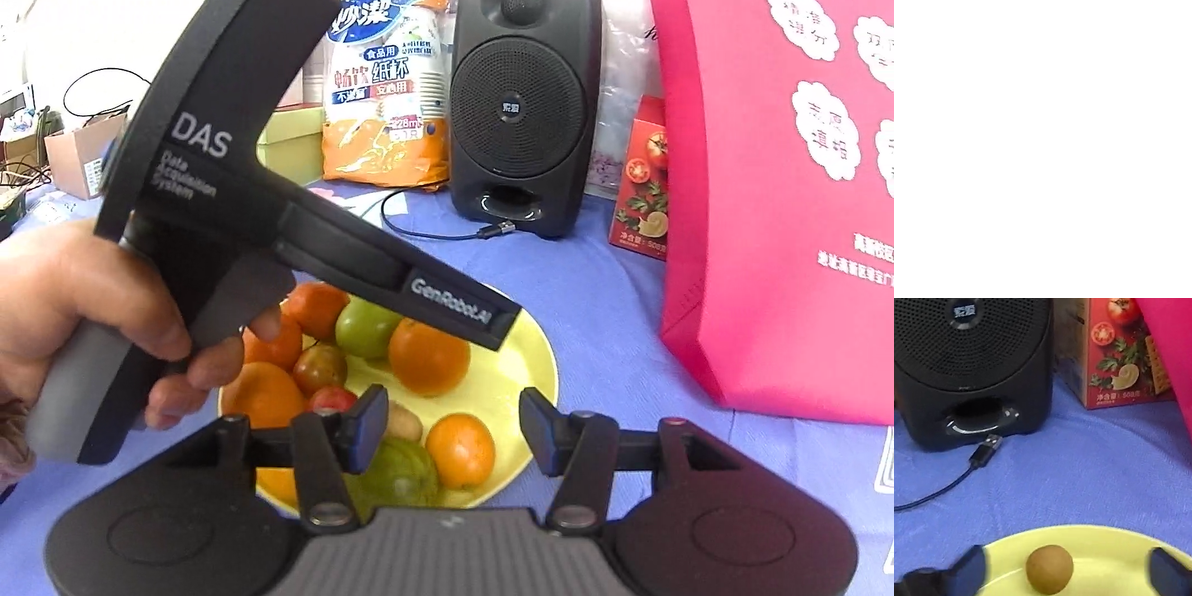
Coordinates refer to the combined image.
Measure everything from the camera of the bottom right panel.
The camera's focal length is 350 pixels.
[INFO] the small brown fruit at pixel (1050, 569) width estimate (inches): 1
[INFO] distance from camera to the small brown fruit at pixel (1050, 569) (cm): 17
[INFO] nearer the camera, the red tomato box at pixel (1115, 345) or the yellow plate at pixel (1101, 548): yellow plate
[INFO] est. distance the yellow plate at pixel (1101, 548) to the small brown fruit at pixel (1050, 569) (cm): 4
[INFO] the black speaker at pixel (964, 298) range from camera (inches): 8
